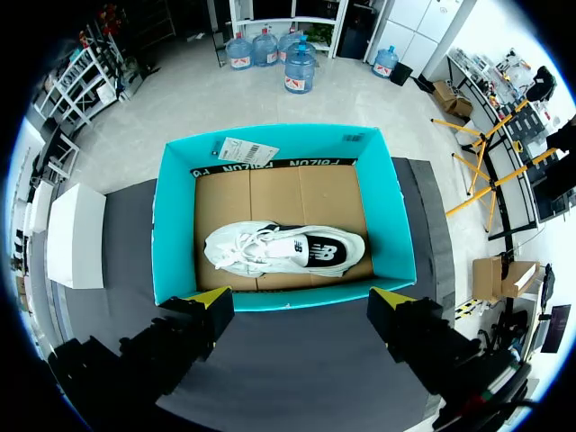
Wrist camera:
**How far off is the surface at (x=382, y=171) from whoever took this picture?**
About 12.5 inches.

**For the surface at (x=172, y=112) and the surface at (x=274, y=160), which is farther from the camera?**
The surface at (x=172, y=112).

**Tell which is farther away: the surface at (x=353, y=316) or the surface at (x=323, y=84).**
The surface at (x=323, y=84).

**What's the camera's distance to the surface at (x=353, y=269)?**
About 15.2 inches.

**Depth reading at the surface at (x=316, y=217)?**
About 16.1 inches.

**Estimate how far the surface at (x=382, y=171) lies from the surface at (x=316, y=217) in the physical scene.**
About 6.7 inches.

